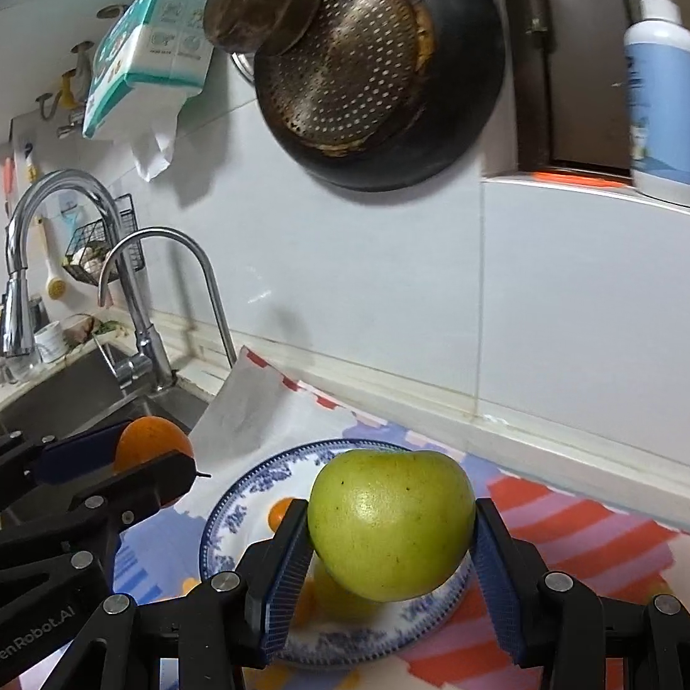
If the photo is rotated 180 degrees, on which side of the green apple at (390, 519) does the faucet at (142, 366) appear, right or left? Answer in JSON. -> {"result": "right"}
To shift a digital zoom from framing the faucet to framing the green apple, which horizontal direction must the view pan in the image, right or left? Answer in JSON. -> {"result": "right"}
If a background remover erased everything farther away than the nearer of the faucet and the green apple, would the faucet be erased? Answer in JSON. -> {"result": "yes"}
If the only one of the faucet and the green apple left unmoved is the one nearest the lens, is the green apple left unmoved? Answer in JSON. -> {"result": "yes"}
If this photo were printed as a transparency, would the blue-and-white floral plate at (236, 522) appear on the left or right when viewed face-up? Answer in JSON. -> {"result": "left"}
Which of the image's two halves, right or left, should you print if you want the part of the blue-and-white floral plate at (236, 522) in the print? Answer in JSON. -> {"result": "left"}
